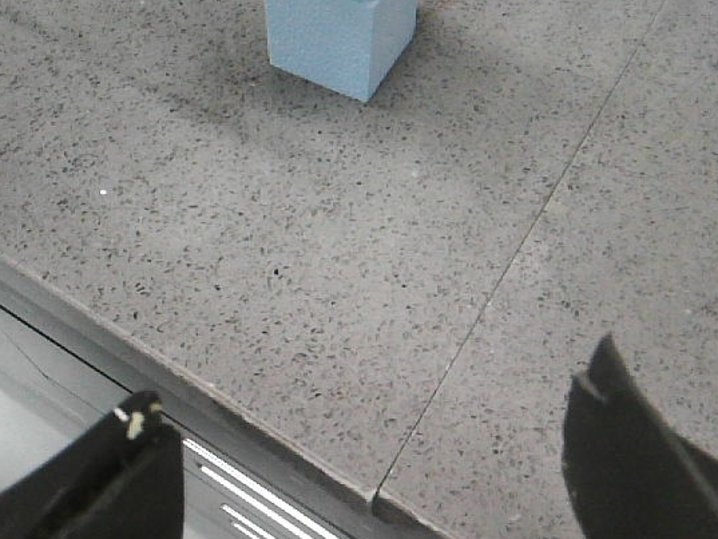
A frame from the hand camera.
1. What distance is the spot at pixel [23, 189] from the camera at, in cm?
30.6 cm
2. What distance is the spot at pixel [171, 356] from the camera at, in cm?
26.9 cm
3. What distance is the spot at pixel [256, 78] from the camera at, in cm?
35.2 cm
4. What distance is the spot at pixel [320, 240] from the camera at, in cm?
30.1 cm
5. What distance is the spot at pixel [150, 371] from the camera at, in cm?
28.0 cm
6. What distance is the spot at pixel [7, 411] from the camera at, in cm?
112.2 cm
